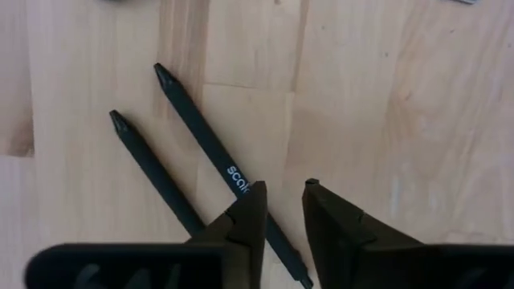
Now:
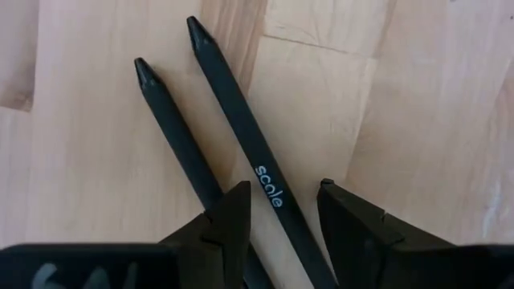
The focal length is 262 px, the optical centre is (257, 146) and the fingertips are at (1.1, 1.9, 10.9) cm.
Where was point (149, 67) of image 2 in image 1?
[122, 116]
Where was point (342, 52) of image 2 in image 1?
[266, 90]
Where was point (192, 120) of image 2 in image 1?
[160, 153]
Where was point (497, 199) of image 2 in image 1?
[397, 188]
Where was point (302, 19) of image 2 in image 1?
[233, 68]
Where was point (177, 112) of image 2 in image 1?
[147, 149]
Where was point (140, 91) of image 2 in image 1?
[117, 136]
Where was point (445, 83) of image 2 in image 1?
[346, 106]
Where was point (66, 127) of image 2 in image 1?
[62, 166]
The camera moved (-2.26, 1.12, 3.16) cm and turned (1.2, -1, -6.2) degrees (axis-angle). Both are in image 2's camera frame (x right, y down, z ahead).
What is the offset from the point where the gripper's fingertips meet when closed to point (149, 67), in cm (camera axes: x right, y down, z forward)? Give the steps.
Same point in image 1: (122, 116)
Lens distortion: small
With the camera's turn undone = (122, 116) rotated by (-1.2, 1, 6.2) degrees = (132, 108)
Parallax in y = 108 - 67 = 41 px
Pixels from centre = 108 - 146 = -38 px
Depth = (focal length × move down - pixels from centre × move ahead) / parallax = (262 × 1.12 - (-38) × 3.16) / 41 = (293.44 - (-120.08)) / 41 = 413.52 / 41 = 10.1 cm
Right of the camera = (x - centre x) × depth / focal length = (149 - 257) × 10.1 / 262 = -4.2 cm
Down from the camera = (y - centre y) × depth / focal length = (67 - 146) × 10.1 / 262 = -3.0 cm
Offset = (right, down, depth) - fingertips = (-4.2, -3.0, 10.1) - (1.1, 1.9, 10.9) = (-5.3, -4.9, -0.8) cm
Would the fingertips close on that exact spot? no
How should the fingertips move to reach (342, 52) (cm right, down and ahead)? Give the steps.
Same point in image 1: (266, 90)
Lens distortion: small
With the camera's turn undone = (266, 90) rotated by (-1.2, 1, 6.2) degrees = (276, 97)
Parallax in x = 276 - 342 = -66 px
Pixels from centre = 276 - 257 = 19 px
Depth = (focal length × move right - pixels from centre × move ahead) / parallax = (262 × (-2.26) - 19 × 3.16) / (-66) = (-592.12 - 60.04) / (-66) = -652.16 / (-66) = 9.9 cm
Right of the camera = (x - centre x) × depth / focal length = (342 - 257) × 9.9 / 262 = 3.2 cm
Down from the camera = (y - centre y) × depth / focal length = (52 - 146) × 9.9 / 262 = -3.6 cm
Offset = (right, down, depth) - fingertips = (3.2, -3.6, 9.9) - (1.1, 1.9, 10.9) = (2.1, -5.5, -1.0) cm
Would the fingertips close on that exact spot? no
